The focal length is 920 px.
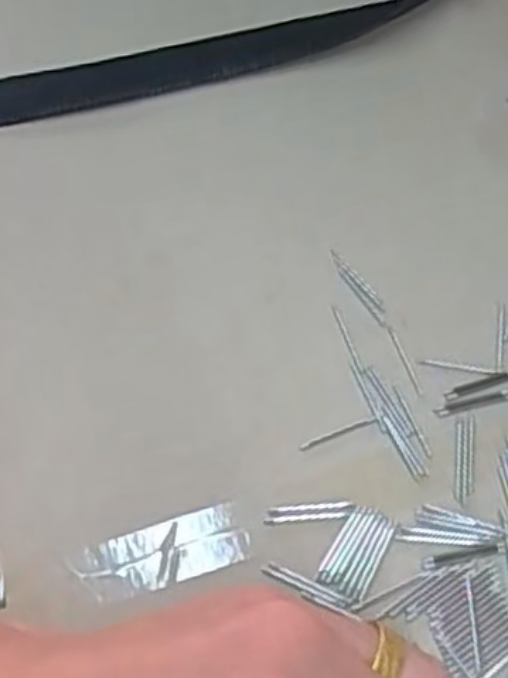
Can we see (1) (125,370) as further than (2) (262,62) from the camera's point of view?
No

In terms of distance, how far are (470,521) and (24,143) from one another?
0.656 ft

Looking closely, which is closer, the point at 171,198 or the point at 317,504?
the point at 317,504

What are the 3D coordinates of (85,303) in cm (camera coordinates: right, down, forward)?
(-5.7, -1.2, 30.8)

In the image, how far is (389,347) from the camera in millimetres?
294

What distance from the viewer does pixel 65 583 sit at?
262mm

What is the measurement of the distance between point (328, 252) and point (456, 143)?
6.4cm

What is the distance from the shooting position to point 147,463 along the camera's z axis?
27.9 cm

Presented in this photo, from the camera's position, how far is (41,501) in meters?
0.28

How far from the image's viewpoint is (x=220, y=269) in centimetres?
30.8

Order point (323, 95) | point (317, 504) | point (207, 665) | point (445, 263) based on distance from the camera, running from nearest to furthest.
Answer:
point (207, 665), point (317, 504), point (445, 263), point (323, 95)

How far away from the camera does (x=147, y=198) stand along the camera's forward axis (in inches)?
12.69

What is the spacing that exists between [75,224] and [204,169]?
0.163ft

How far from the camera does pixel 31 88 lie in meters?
0.33

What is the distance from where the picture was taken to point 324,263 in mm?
308

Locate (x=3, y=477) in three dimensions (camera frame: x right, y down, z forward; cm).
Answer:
(-7.5, 4.1, 27.8)

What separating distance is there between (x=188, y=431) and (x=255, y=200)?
0.09 metres

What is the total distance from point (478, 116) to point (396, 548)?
15.9 centimetres

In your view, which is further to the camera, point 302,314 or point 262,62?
point 262,62

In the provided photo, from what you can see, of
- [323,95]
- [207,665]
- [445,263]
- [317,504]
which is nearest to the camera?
[207,665]

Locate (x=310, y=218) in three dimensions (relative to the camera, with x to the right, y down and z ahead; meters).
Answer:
(0.020, -0.042, 0.316)

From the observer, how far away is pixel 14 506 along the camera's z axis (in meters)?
0.27

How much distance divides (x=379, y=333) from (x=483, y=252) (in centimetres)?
4.7
